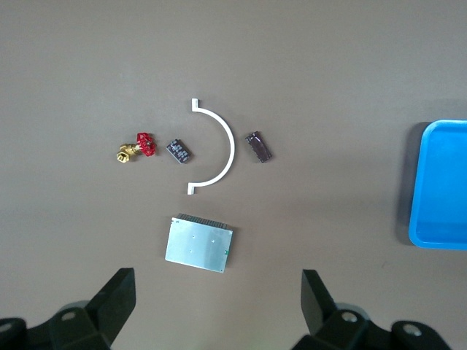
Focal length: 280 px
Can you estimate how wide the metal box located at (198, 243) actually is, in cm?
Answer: I'd put it at 12.8 centimeters.
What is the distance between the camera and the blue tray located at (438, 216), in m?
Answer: It's about 0.603 meters away.
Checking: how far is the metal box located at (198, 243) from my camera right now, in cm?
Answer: The depth is 59.7 centimeters.
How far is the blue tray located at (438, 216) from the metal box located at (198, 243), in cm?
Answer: Straight line: 51.8 centimeters.
